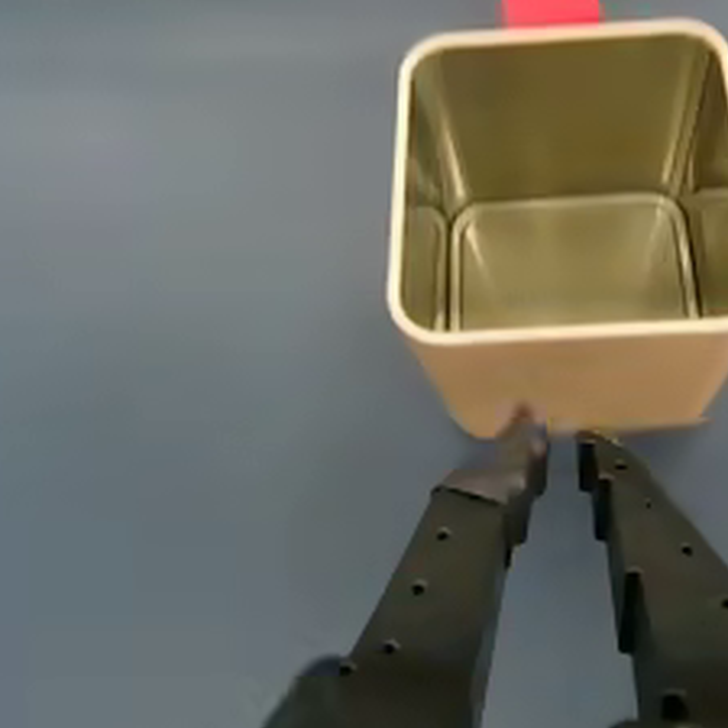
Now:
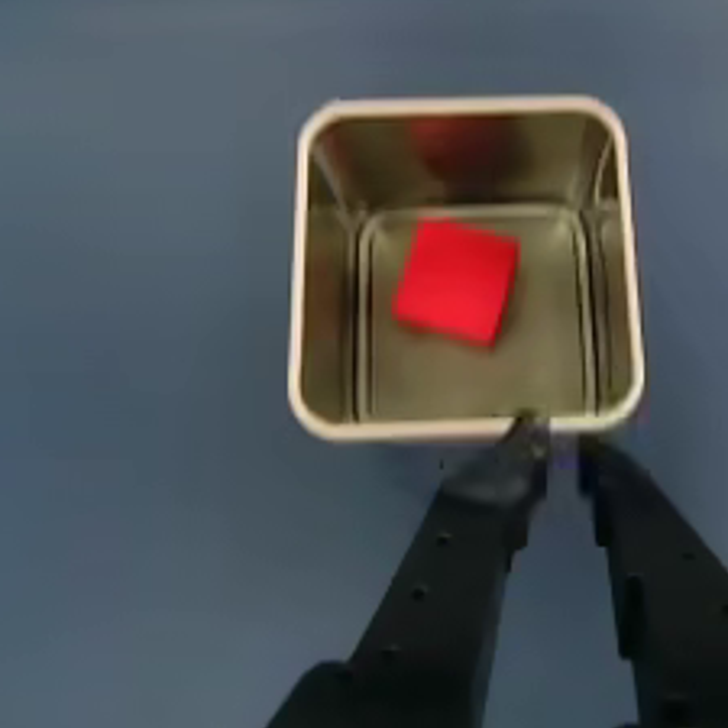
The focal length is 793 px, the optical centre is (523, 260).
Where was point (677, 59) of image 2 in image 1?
out of view
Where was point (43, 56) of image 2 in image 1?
[171, 78]
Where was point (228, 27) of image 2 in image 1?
[342, 50]
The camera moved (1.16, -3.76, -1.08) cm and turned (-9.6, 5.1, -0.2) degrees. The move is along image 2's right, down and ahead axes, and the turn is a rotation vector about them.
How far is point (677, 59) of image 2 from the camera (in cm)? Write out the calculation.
In image 1: out of view, so can't triangulate
Depth by eye ≈ 25.5 cm
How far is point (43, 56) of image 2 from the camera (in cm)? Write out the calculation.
In image 1: (171, 78)
Lens distortion: small
Without the rotation = (171, 78) rotated by (9.6, -5.1, 0.2) degrees = (60, -83)
Parallax in y = -83 − 56 = -139 px
Pixels from centre = -83 − 260 = -343 px
Depth = (focal length × move down − pixels from centre × move ahead) / parallax = (793 × (-3.76) − (-343) × (-1.08)) / (-139) = (-2981.68 − 370.44) / (-139) = -3352.12 / (-139) = 24.1 cm
